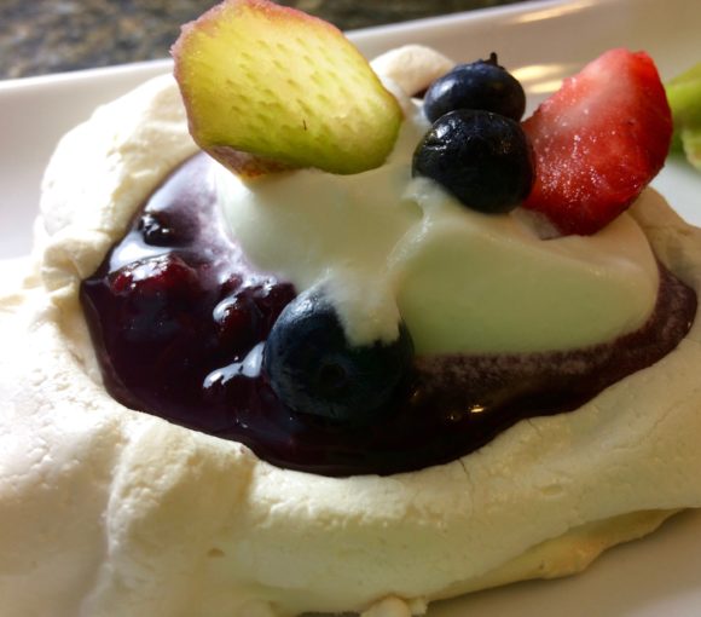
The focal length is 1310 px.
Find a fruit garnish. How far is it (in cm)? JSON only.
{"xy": [598, 140], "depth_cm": 16.0}
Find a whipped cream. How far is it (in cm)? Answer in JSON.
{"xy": [439, 258], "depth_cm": 14.9}
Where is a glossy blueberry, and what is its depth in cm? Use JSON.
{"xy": [331, 364], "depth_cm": 14.2}
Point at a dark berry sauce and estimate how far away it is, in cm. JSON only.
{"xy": [231, 310], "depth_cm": 15.0}
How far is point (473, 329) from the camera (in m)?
0.150
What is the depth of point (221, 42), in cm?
15.4
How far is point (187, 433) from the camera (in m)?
0.143
